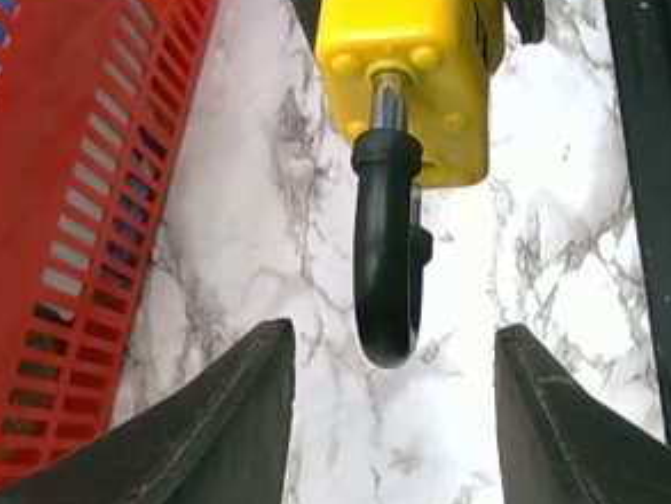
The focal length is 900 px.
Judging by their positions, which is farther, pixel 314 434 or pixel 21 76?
pixel 314 434

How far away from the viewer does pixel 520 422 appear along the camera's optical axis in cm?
10.3

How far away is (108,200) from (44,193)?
0.205 feet

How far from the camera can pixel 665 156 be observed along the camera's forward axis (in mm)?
497

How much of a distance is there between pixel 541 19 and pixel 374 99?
4.4 cm

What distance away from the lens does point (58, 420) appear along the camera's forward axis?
501 mm

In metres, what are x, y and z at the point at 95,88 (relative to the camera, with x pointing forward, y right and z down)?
(0.496, -0.128, -0.088)

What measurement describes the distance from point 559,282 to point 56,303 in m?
0.272

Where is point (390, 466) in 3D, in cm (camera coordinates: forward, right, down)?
(49.7, 3.1, 11.8)

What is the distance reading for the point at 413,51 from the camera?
13.4 cm

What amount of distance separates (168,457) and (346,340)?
0.437m

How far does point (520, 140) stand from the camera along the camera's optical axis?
528 mm

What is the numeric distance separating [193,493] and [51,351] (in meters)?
0.431

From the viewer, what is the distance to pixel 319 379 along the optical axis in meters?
0.527

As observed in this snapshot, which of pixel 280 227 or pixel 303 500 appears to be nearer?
pixel 303 500

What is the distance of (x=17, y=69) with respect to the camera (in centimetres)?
43.2

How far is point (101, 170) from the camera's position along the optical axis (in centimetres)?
51.4

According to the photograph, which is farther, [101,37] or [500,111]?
[500,111]

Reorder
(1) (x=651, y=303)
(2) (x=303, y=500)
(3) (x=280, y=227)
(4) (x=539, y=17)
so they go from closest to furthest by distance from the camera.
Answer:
(4) (x=539, y=17) → (1) (x=651, y=303) → (2) (x=303, y=500) → (3) (x=280, y=227)

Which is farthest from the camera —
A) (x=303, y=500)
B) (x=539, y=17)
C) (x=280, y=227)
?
(x=280, y=227)

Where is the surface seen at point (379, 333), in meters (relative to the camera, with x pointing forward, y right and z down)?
(0.128, 0.006, 0.011)

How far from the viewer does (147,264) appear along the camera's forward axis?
588mm

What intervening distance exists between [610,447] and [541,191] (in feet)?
1.435
